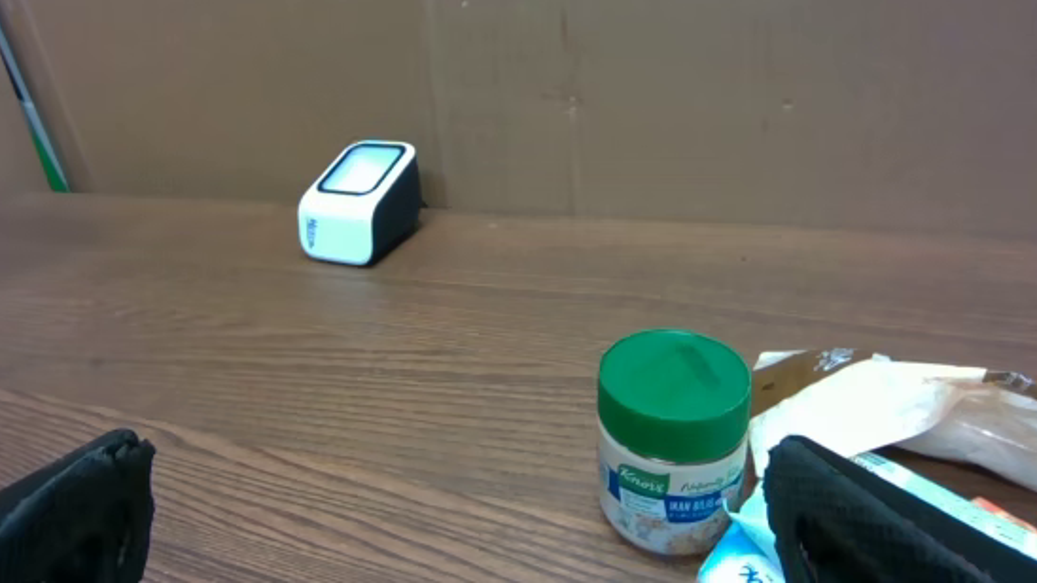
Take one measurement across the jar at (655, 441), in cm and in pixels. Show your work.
Real size ≈ 6.1 cm
Edge pixels: (598, 441), (744, 441)
Apparent size = 744 - 598 = 146 px
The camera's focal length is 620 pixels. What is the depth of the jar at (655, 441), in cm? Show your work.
Depth = focal length × real size / apparent size = 620 × 6.1 / 146 = 25.9 cm
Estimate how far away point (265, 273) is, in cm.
60.0
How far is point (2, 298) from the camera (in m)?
0.612
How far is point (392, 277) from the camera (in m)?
0.562
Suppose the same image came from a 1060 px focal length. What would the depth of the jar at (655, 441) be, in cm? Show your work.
Depth = focal length × real size / apparent size = 1060 × 6.1 / 146 = 44.3 cm
